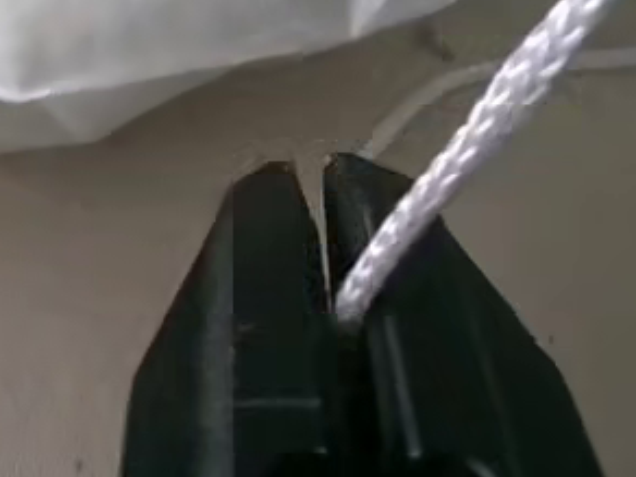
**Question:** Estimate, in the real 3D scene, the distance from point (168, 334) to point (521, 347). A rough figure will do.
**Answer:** 3 centimeters

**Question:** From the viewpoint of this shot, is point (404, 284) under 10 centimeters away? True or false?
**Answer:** True

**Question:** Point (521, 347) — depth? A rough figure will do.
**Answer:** 7 centimeters

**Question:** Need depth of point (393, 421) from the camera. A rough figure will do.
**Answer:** 6 centimeters

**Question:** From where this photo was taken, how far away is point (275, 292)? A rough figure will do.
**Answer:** 7 centimeters

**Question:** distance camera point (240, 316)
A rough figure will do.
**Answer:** 7 centimeters

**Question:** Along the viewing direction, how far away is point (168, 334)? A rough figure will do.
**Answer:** 7 centimeters

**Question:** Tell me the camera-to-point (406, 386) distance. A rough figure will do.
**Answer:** 6 centimeters

